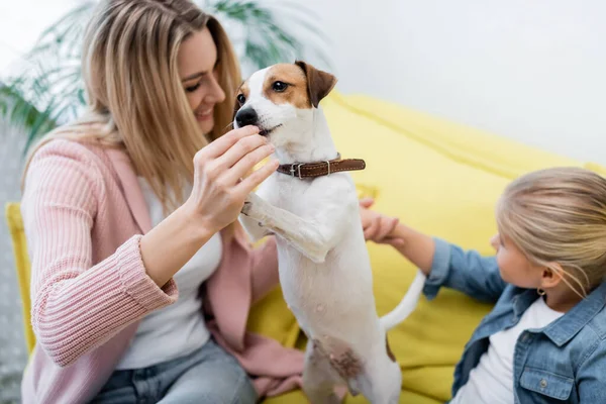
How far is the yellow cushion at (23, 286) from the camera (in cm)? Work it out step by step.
Endpoints: (10, 202), (34, 346)
Physical size ≈ 33.3 cm
Size in pixels = √((34 − 10)² + (346 − 202)²) = 146 px
Focal length ≈ 530 px
Depth = focal length × physical size / size in pixels = 530 × 33.3 / 146 = 120.9 cm
